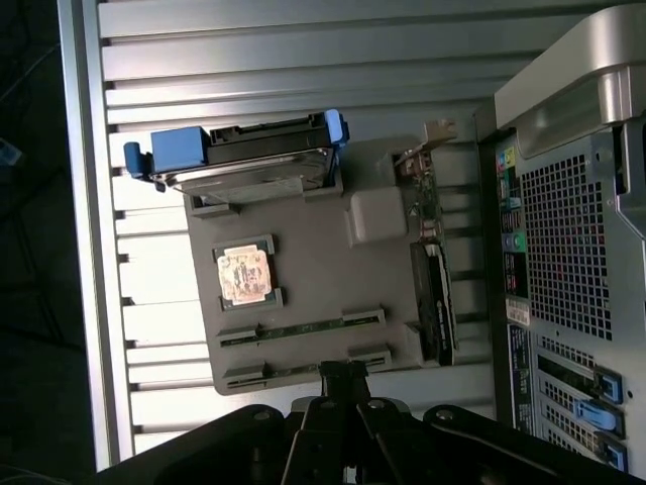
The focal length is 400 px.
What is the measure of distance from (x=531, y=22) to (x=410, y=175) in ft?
0.648

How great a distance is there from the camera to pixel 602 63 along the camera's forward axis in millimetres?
203

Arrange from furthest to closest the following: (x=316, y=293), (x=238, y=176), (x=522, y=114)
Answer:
(x=316, y=293) > (x=522, y=114) > (x=238, y=176)

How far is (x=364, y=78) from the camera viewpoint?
1.188 ft

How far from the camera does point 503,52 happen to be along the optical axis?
361 millimetres

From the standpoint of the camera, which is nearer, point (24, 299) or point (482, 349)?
point (482, 349)

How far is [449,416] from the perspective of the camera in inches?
3.87

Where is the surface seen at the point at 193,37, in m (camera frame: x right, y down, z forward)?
(-0.118, -0.192, 0.361)

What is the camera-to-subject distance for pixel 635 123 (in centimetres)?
21.4

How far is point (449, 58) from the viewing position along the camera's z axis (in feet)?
1.187

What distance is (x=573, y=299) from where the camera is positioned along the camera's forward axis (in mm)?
261

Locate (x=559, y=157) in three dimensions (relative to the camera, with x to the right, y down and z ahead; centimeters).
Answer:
(15.6, -6.0, 25.9)

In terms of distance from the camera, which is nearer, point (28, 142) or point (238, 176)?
point (238, 176)

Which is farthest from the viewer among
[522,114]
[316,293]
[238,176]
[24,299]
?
[24,299]

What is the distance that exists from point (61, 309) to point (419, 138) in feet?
3.873

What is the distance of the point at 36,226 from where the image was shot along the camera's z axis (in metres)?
1.136

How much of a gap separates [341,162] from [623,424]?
26.9cm

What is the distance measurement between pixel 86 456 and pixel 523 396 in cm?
131.4

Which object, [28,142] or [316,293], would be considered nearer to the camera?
[316,293]

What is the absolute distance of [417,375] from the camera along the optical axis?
363 millimetres

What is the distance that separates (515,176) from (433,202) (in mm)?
85

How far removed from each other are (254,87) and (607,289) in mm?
314

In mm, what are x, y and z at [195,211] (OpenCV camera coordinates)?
(-102, -29, 320)
